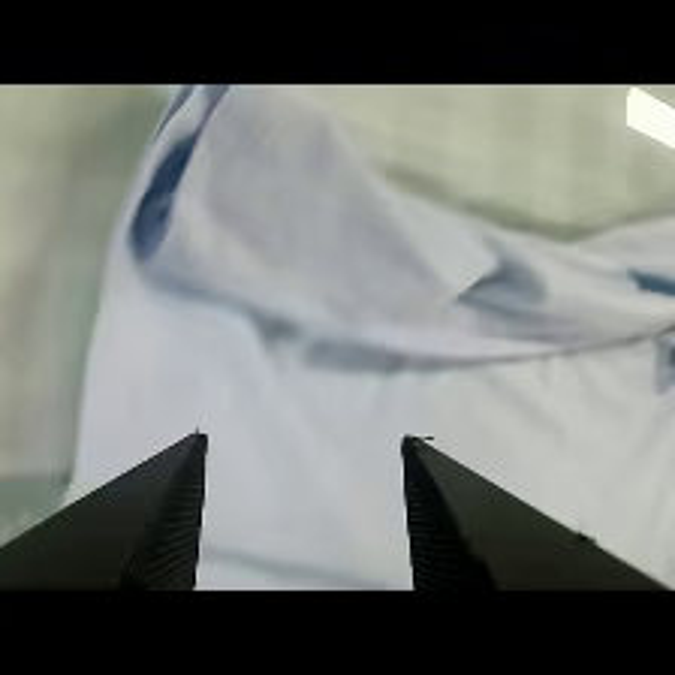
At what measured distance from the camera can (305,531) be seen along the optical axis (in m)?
0.339

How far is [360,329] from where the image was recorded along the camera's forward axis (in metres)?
0.351

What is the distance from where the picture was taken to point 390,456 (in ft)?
1.223

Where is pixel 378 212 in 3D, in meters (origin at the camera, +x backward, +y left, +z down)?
(-0.354, -0.031, -0.067)

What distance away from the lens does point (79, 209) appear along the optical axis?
25.8 cm

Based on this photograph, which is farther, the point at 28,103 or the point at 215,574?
the point at 215,574

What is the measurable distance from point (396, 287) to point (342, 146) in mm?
75

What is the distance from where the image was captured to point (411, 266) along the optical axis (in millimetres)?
371

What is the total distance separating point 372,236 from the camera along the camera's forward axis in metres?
0.352

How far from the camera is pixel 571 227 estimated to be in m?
0.464

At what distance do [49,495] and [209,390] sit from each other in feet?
0.242

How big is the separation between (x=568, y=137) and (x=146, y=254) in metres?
0.306

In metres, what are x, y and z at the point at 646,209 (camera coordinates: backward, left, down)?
(-0.529, -0.243, -0.102)

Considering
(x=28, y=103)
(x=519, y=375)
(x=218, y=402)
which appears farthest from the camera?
(x=519, y=375)

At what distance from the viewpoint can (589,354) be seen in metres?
0.488

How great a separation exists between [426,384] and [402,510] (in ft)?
0.223

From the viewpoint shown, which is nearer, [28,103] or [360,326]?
[28,103]

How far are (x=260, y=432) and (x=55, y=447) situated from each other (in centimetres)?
9.1

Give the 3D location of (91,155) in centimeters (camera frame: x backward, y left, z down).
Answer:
(-26.0, 8.0, -7.0)

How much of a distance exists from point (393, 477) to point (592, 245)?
0.224 meters

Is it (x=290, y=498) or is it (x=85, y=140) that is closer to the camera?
(x=85, y=140)

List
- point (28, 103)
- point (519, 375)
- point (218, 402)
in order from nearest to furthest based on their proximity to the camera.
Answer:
point (28, 103) < point (218, 402) < point (519, 375)

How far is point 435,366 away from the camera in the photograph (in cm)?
39.0
